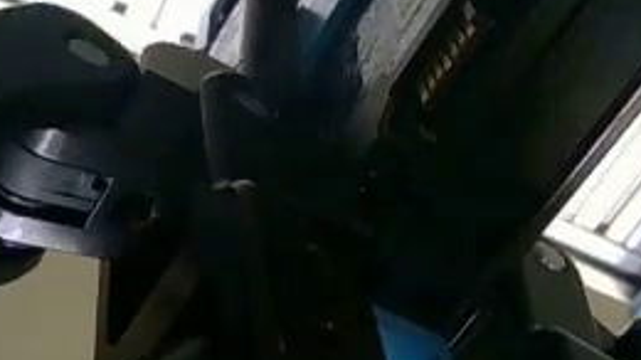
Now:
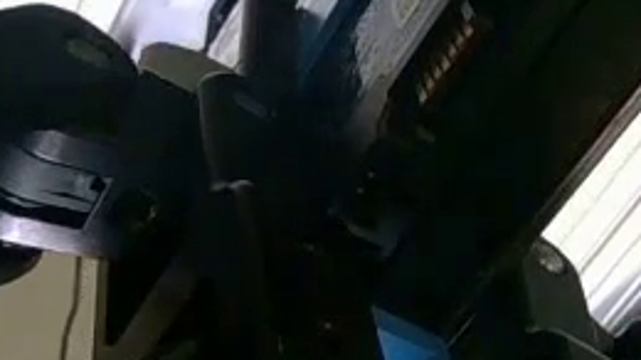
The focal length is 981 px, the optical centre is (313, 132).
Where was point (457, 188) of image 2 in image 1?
moved
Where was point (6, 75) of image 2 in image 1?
on the gripper
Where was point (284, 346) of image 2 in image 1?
on the gripper
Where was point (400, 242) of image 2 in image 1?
moved
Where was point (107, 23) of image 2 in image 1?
out of view
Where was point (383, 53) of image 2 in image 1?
moved
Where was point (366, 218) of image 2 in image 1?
moved
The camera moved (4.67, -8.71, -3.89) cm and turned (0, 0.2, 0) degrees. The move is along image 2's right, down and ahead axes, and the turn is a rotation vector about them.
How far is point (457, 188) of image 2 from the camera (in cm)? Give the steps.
Match in image 1: it moved, so can't triangulate
Depth by eye ≈ 11.4 cm
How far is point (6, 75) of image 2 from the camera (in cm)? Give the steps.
Match in image 1: it moves with the camera, so can't triangulate
Depth by eye ≈ 10.1 cm
